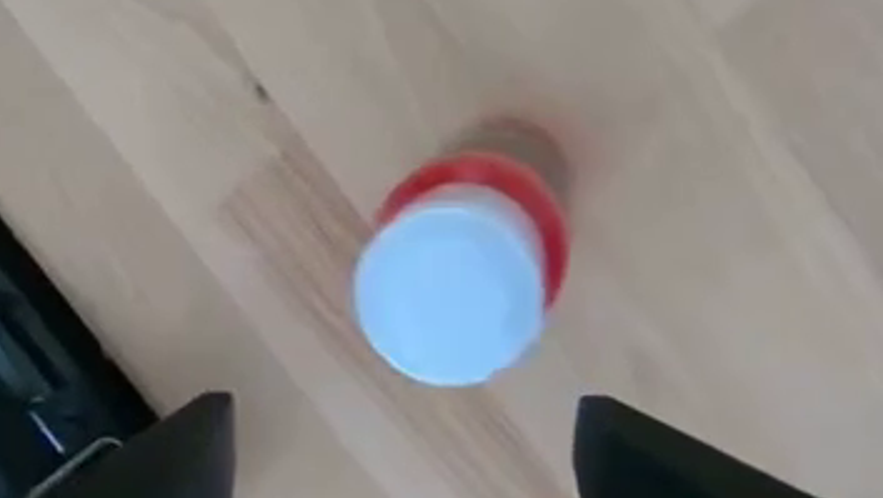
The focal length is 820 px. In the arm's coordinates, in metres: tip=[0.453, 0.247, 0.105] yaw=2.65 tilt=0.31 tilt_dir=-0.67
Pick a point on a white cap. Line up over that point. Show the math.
White cap: pixel (449, 289)
Going straight down, the gripper lands at: (433, 390)
Offset right in the image ≈ 0.002 m
Offset up in the image ≈ 0.016 m
Image right, in the arm's axes = (cos(yaw), sin(yaw)) = (cos(2.65), sin(2.65)) = (-0.882, 0.472)
Image up, in the arm's axes = (-sin(yaw), cos(yaw)) = (-0.472, -0.882)
Move = offset right · image right + offset up · image up = 0.002 · (-0.882, 0.472) + 0.016 · (-0.472, -0.882) = (-0.009, -0.013) m
Target = tip + move = (0.453, 0.247) + (-0.009, -0.013) = (0.444, 0.234) m
Length of the move = √((-0.009)² + (-0.013)²) = 0.016 m
Lined up before moving (within 0.02 m)? 0.016 < 0.02, so yes
